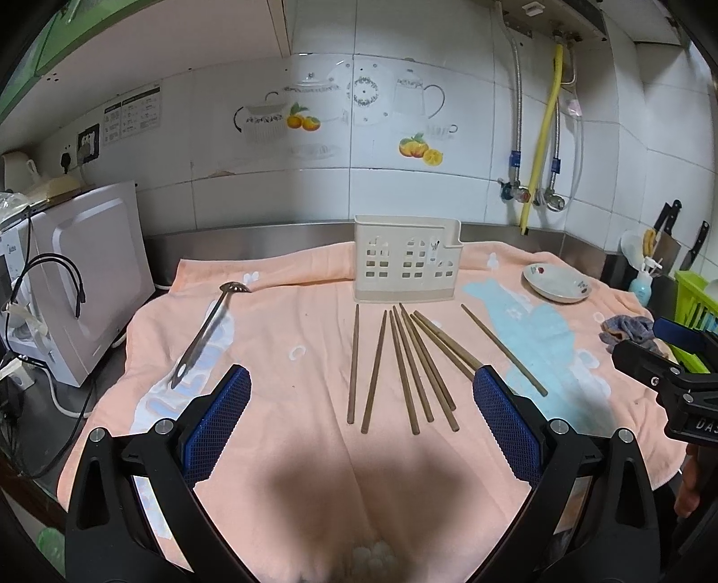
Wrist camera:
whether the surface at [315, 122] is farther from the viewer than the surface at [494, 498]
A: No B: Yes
B
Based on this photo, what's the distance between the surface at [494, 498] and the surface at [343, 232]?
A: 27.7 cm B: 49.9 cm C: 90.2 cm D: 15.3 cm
B
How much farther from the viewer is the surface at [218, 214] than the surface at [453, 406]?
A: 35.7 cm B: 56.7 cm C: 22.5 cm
C
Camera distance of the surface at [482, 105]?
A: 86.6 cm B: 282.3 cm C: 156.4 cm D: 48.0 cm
D
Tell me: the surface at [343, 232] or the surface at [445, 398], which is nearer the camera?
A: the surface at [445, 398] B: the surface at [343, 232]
A
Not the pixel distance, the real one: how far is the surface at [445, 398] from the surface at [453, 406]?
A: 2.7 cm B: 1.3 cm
B
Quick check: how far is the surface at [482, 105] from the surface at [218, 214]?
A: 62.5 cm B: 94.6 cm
A
